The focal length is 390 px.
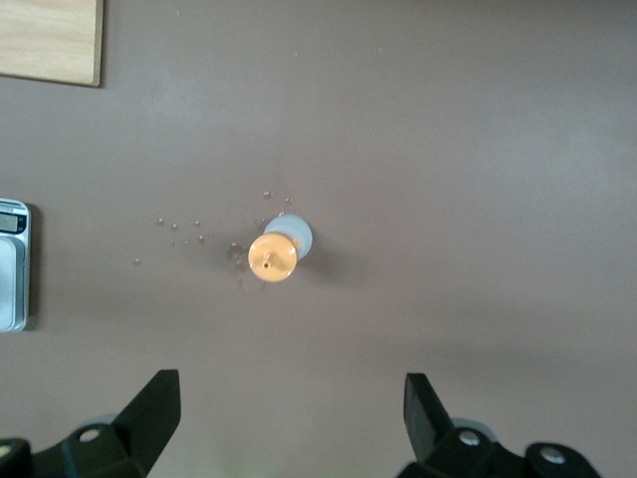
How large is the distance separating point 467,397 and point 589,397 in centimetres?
18.7

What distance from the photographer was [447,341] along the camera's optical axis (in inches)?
23.13

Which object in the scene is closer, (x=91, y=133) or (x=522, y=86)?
(x=522, y=86)

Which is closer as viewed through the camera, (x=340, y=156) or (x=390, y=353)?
(x=340, y=156)

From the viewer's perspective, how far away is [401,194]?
1.832 ft

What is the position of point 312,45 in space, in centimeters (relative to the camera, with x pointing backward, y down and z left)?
(-53.3, -27.2, 1.3)

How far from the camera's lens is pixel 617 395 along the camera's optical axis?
58.9 centimetres

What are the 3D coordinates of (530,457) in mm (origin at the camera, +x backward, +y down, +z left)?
(-97, 55, -53)

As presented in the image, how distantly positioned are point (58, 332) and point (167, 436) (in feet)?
1.982

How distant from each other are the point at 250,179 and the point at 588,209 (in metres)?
0.491

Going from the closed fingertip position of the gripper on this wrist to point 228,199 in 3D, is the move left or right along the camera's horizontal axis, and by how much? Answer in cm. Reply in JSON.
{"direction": "left", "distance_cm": 12.6}

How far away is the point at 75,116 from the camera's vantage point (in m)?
0.562

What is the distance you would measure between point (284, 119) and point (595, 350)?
1.905 feet

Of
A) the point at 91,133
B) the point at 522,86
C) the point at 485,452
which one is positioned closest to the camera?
the point at 485,452

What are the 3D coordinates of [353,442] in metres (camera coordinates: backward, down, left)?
(-0.620, 0.327, -0.053)

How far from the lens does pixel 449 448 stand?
10.1cm

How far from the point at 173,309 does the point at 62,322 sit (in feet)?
0.610

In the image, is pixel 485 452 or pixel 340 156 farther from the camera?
pixel 340 156

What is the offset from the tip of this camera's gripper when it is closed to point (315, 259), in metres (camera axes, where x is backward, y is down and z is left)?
(-0.414, -0.032, -0.002)

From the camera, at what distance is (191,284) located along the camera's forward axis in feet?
1.942

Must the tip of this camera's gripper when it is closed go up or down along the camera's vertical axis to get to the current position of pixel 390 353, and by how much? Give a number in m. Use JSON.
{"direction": "down", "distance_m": 0.114}

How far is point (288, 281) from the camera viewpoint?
58.5 cm

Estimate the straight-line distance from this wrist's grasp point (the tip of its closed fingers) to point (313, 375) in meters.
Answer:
0.468

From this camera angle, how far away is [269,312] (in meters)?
0.593

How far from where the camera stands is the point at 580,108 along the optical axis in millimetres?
531

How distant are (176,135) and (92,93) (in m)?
0.138

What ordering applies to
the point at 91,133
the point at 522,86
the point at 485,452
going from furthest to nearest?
1. the point at 91,133
2. the point at 522,86
3. the point at 485,452
